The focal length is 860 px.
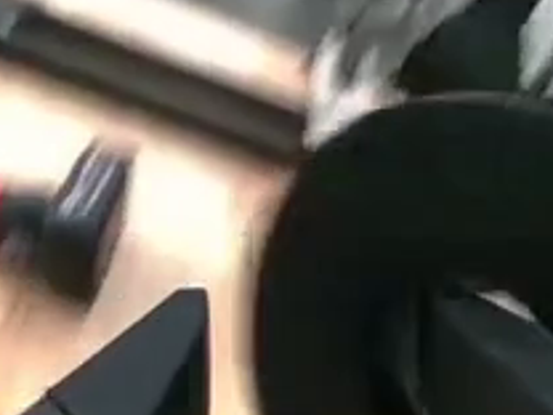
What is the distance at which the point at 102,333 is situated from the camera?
19.97 inches

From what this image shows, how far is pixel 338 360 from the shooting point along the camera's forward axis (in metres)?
0.110

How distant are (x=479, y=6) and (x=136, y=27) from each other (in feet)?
0.944

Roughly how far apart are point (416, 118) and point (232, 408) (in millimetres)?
423

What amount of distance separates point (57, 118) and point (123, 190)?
14.0 centimetres

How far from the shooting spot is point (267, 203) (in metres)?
0.645

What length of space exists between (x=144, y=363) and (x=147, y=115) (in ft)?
1.950

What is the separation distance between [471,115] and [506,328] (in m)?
0.026

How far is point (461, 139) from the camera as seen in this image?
102 millimetres

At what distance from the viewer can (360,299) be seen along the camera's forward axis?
0.109 meters

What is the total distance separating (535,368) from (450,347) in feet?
0.053

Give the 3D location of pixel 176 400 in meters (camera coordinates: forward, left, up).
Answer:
(0.076, 0.009, -0.017)

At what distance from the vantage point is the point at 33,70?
647mm

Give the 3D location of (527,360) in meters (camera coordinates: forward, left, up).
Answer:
(0.082, -0.023, -0.014)

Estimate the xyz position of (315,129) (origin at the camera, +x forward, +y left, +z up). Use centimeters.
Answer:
(70.4, -3.1, 6.4)

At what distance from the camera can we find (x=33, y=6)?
2.231 ft

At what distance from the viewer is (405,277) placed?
0.106 metres

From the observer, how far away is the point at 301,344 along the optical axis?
11.2cm
